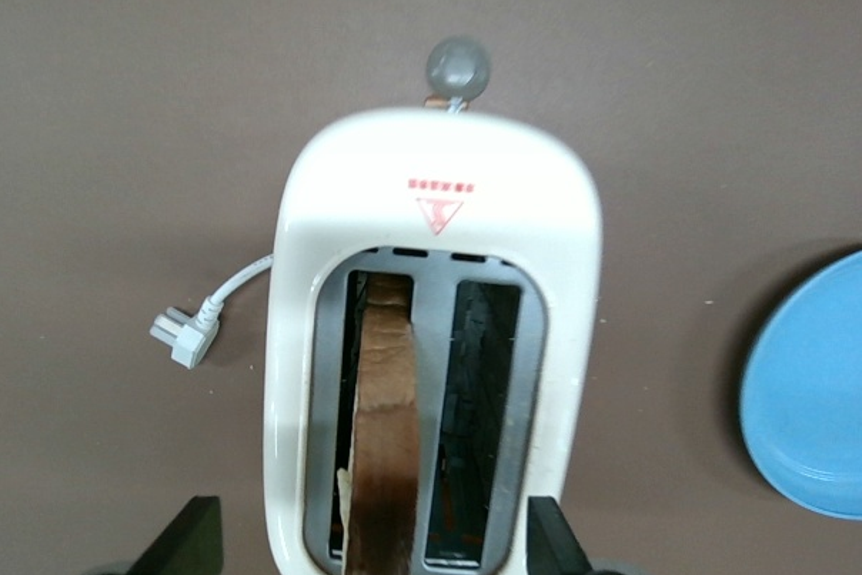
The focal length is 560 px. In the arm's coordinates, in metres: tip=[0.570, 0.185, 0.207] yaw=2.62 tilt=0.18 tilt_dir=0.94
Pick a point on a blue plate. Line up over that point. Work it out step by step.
Blue plate: pixel (802, 374)
Going straight down, the gripper lands at: (375, 510)
Offset right in the image ≈ 0.278 m
Offset up in the image ≈ -0.050 m (as if seen from straight overhead; perspective puts the point's pixel above the landing spot)
Image right, in the arm's axes = (cos(yaw), sin(yaw)) = (cos(2.62), sin(2.62)) = (-0.867, 0.498)
Image up, in the arm's axes = (-sin(yaw), cos(yaw)) = (-0.498, -0.867)
Move = offset right × image right + offset up × image up = 0.278 × (-0.867, 0.498) + (-0.050) × (-0.498, -0.867) = (-0.216, 0.182) m
Target = tip + move = (0.570, 0.185) + (-0.216, 0.182) = (0.354, 0.367) m
Distance to move = √((-0.216)² + 0.182²) = 0.282 m
Lined up before the move (within 0.02 m)? 0.282 ≥ 0.02, so no
